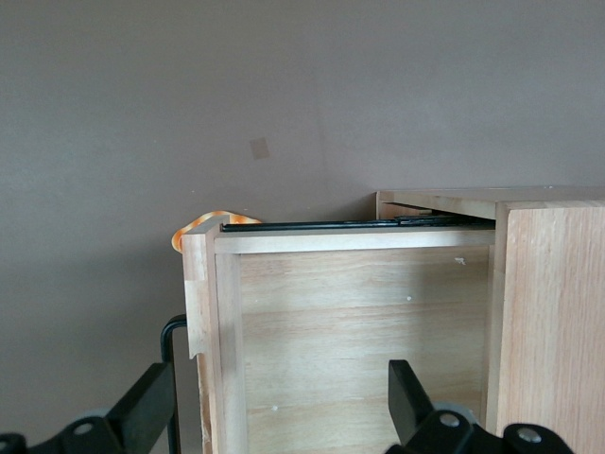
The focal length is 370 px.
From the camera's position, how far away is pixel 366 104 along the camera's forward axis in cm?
55.9

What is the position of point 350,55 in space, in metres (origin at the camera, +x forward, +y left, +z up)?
(0.547, -0.067, 0.265)

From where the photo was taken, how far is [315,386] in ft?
1.262

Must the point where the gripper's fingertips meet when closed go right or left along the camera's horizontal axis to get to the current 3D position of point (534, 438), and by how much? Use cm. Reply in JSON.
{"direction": "right", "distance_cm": 7.0}

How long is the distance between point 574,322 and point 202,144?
487 mm

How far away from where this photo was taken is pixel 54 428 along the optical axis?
579 millimetres

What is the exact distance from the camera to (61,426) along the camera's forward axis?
0.579m

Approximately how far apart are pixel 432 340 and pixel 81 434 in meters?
0.357

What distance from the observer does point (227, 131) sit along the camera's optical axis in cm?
54.4

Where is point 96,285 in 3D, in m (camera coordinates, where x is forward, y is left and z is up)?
(0.555, 0.317, -0.080)

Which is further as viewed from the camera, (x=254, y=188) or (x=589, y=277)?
(x=254, y=188)

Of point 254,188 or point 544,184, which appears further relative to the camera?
point 544,184

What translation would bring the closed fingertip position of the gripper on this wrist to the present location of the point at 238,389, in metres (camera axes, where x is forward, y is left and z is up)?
(0.172, 0.049, -0.091)

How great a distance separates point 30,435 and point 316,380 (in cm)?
51.0

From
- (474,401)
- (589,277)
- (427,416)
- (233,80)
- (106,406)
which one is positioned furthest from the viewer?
(106,406)

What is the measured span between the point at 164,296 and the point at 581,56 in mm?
760

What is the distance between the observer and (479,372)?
15.82 inches

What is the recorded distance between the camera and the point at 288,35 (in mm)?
534

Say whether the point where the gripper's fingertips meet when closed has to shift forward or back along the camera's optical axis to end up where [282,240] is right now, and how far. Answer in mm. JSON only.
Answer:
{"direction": "forward", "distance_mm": 127}

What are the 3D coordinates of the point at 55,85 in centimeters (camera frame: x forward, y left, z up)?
(51.2, 35.2, 20.7)

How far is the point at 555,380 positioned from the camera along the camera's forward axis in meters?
0.277

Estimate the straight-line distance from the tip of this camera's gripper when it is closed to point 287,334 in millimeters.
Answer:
216

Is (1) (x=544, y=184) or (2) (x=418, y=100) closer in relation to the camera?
(2) (x=418, y=100)

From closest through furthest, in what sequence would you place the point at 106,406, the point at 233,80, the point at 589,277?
the point at 589,277 < the point at 233,80 < the point at 106,406

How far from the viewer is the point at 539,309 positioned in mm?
267

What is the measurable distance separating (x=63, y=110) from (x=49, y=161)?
76 mm

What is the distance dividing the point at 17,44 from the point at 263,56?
334 millimetres
